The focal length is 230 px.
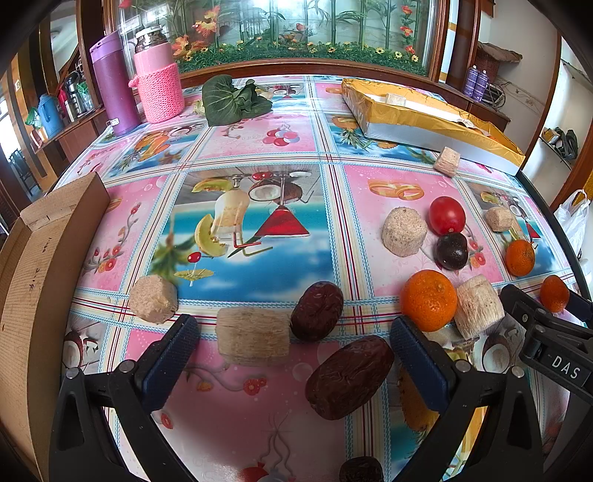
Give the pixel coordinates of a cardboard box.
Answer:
[45, 282]

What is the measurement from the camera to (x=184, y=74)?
828 mm

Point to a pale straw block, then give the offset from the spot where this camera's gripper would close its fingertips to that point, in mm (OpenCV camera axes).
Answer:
[253, 336], offset (-17, 0, -45)

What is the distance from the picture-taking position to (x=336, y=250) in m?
0.14

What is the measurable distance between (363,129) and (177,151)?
0.720ft

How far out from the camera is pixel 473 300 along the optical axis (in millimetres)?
91

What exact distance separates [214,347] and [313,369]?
5.1 cm

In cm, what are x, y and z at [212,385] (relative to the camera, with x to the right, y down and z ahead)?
(-4.1, 6.7, 9.3)

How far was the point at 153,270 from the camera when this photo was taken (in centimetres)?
13.2

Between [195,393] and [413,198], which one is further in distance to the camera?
[413,198]

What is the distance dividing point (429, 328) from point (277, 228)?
4.39 inches

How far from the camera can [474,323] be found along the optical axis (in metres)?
0.09

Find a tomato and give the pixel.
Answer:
(447, 215)

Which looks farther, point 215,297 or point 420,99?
point 420,99

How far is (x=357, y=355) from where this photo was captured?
85mm

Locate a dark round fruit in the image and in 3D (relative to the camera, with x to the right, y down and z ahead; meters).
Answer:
(451, 250), at (0.100, 0.001, 0.121)

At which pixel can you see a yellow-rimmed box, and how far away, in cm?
(437,121), 18.9 cm

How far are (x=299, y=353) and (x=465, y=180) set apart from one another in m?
0.25

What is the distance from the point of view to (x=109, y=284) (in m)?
0.12

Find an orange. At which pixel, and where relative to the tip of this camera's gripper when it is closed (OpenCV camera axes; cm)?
[430,299], offset (6.6, -1.0, -3.5)

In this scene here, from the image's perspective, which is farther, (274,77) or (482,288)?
(274,77)

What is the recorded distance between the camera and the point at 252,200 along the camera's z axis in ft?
0.55

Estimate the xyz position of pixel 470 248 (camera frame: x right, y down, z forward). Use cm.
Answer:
(14.0, -0.1, 14.2)
